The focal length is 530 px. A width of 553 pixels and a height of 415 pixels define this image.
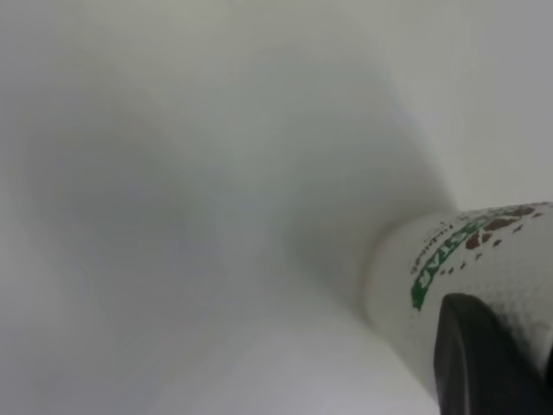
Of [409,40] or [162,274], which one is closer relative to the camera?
[162,274]

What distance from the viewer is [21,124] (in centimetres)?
20.3

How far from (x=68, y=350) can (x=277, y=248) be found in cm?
9.1

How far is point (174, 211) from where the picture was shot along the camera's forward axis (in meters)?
0.215

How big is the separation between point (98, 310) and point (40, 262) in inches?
1.13

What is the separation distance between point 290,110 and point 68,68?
0.089 m

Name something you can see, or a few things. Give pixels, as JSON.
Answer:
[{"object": "cup", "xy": [470, 259]}]

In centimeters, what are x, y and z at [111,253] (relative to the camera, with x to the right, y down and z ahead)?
(-6.8, 1.6, 21.0)

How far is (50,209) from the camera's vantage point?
8.09 inches

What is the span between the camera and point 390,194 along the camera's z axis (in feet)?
0.769

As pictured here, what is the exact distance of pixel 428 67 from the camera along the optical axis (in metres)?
0.238

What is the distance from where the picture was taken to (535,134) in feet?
0.818

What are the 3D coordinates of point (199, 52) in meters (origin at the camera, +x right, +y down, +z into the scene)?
(-0.034, -0.066, 0.217)

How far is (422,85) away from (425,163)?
0.035 meters

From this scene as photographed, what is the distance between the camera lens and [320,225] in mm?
228

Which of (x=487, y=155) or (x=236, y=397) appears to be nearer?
(x=236, y=397)

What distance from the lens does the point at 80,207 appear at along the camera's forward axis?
208 mm

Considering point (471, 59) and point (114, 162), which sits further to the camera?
point (471, 59)
